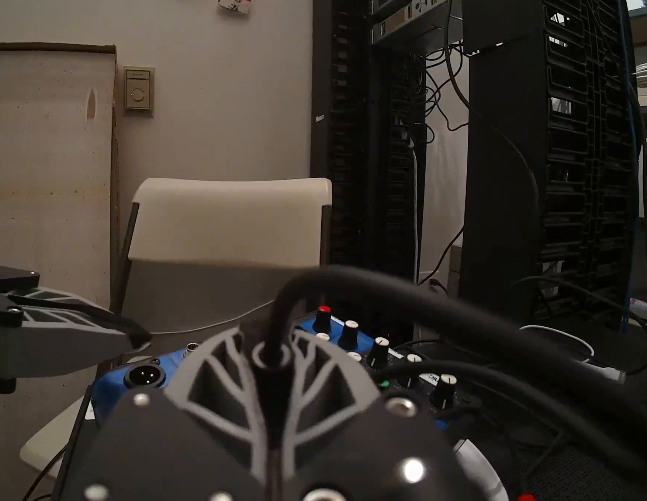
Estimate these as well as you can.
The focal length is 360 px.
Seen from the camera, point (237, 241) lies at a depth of 80.6 cm.
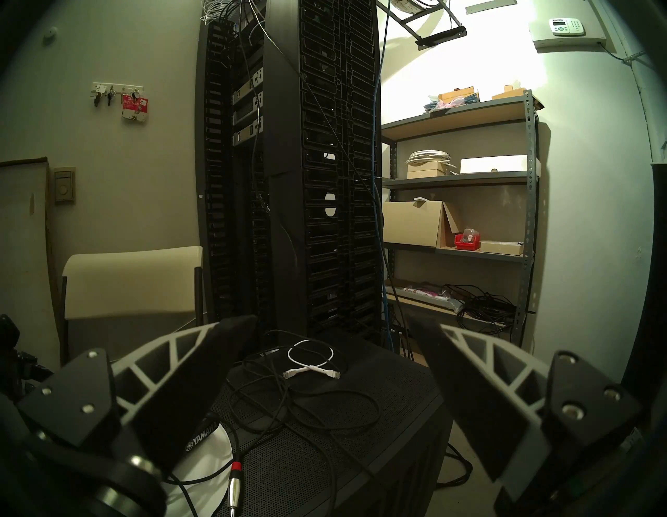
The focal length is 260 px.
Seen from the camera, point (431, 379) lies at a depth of 43.4 cm.
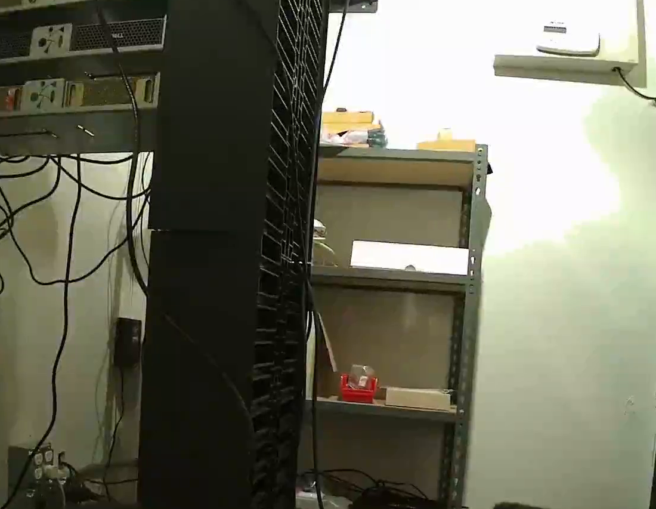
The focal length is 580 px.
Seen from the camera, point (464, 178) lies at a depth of 181.6 cm.
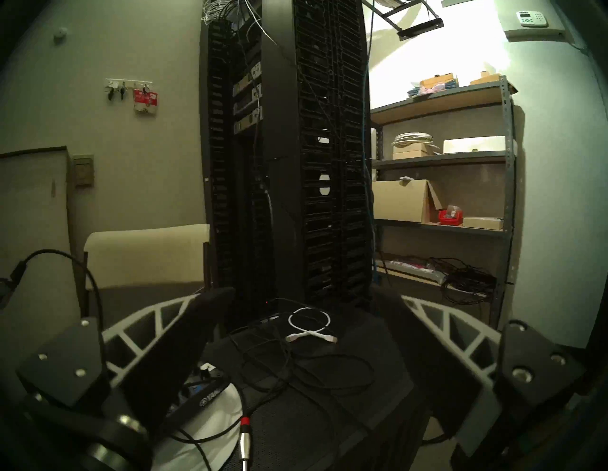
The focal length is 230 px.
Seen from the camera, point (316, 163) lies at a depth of 59.8 cm.
